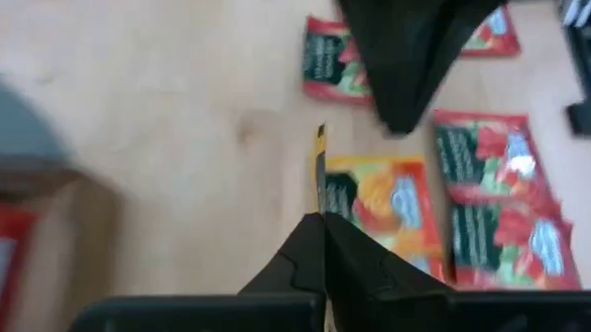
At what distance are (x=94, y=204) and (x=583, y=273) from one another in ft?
0.965

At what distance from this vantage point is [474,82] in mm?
240

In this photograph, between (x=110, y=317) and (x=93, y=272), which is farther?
(x=93, y=272)

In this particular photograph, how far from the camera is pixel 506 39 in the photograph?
0.251 meters

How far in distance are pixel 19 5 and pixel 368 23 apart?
9.17 inches

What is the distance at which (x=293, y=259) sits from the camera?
0.233 ft

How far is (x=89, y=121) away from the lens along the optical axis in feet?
0.636

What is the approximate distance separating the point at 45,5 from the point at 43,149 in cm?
10.5

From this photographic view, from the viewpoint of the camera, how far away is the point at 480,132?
8.77 inches

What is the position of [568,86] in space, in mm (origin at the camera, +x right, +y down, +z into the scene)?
(209, -61, 251)

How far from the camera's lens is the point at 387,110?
0.133 m

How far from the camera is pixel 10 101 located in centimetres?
19.0

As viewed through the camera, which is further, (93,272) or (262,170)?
(262,170)

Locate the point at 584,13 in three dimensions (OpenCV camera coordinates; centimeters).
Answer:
(23.5, -12.4, 26.9)

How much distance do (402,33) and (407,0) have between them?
11 millimetres

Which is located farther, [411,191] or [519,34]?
[519,34]

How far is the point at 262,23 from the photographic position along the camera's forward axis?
23.1cm
